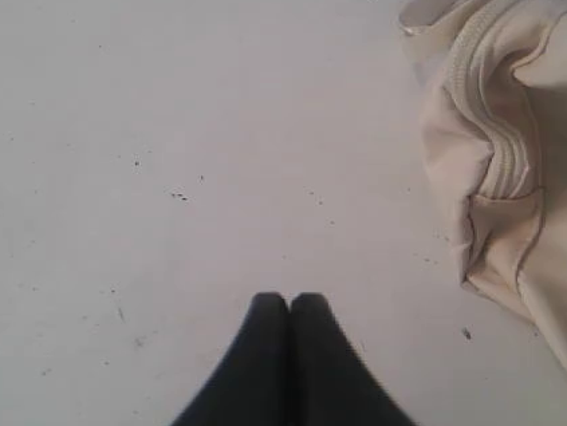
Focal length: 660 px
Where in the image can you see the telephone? not in view
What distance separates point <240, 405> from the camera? 3.2 inches
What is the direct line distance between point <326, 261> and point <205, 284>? 2.0 inches
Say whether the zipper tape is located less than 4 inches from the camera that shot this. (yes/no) no
